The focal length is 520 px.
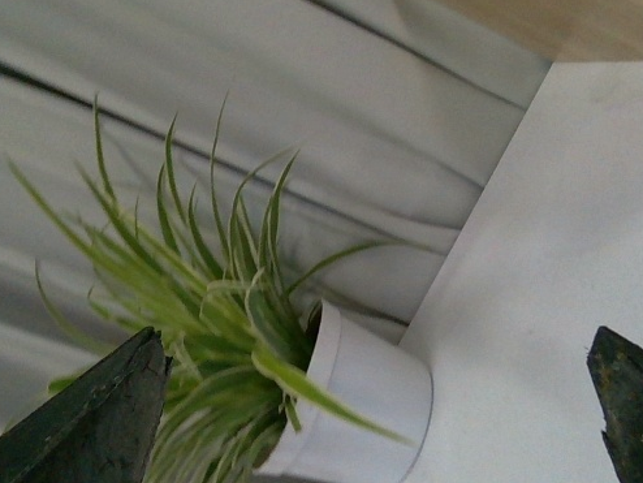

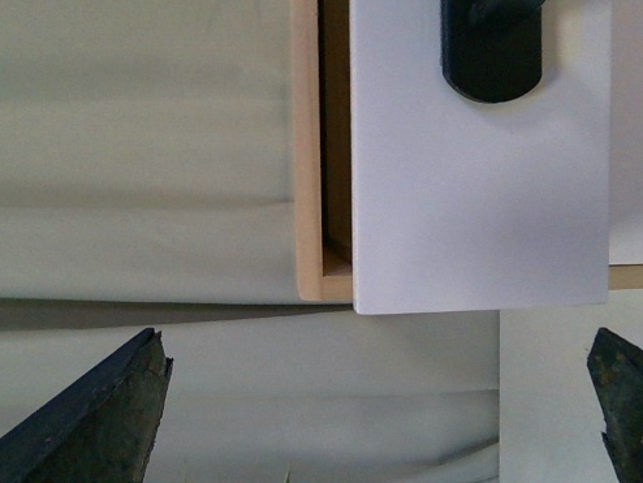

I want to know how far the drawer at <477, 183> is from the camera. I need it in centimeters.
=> About 14.9 cm
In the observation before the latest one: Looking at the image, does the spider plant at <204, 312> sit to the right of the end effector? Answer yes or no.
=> No
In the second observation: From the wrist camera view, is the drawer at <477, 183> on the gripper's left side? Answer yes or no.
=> No
